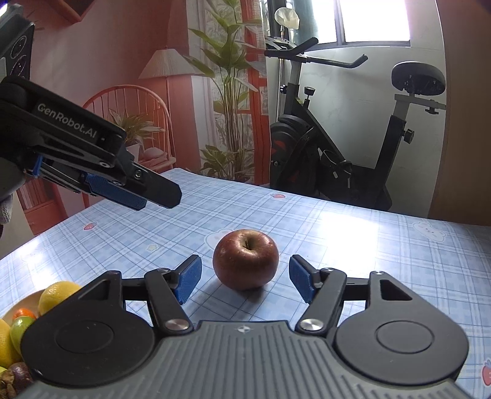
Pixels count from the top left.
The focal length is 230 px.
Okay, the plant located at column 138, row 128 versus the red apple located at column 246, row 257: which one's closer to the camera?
The red apple.
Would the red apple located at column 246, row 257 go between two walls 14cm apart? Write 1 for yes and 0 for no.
1
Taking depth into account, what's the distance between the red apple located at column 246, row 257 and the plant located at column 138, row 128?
About 81.3cm.
